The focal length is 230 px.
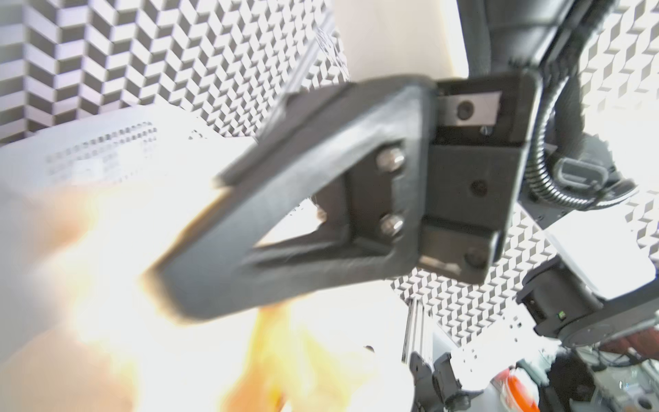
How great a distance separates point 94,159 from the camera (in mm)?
302

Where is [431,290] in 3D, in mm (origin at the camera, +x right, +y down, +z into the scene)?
(265, 209, 714)

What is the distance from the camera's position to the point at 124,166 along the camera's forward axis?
0.355m

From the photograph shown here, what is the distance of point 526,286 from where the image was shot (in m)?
0.324

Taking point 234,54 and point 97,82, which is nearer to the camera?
point 97,82

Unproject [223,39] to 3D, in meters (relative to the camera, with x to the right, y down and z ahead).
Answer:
(-0.225, -0.310, 0.428)

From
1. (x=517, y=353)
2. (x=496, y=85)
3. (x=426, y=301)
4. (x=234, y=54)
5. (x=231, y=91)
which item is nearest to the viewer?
(x=496, y=85)

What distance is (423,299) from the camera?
2.389 feet

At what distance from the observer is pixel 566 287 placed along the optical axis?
28.7 cm

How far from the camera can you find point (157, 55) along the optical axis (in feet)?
1.197

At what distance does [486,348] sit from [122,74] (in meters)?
0.692

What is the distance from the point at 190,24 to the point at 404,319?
0.744 meters

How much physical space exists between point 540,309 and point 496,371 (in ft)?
0.424

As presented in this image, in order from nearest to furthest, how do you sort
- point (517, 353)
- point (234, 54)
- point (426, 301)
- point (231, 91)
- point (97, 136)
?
1. point (97, 136)
2. point (517, 353)
3. point (234, 54)
4. point (231, 91)
5. point (426, 301)

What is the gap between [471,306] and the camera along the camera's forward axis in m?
0.699

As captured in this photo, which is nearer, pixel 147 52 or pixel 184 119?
pixel 147 52

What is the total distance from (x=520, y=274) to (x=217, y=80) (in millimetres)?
872

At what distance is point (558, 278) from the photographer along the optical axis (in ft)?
0.972

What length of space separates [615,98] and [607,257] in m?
0.514

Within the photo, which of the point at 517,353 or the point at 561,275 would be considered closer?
the point at 561,275

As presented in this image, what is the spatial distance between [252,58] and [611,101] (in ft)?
2.550

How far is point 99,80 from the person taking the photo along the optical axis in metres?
0.332

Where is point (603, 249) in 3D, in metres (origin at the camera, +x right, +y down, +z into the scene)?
(0.231, 0.025, 0.206)
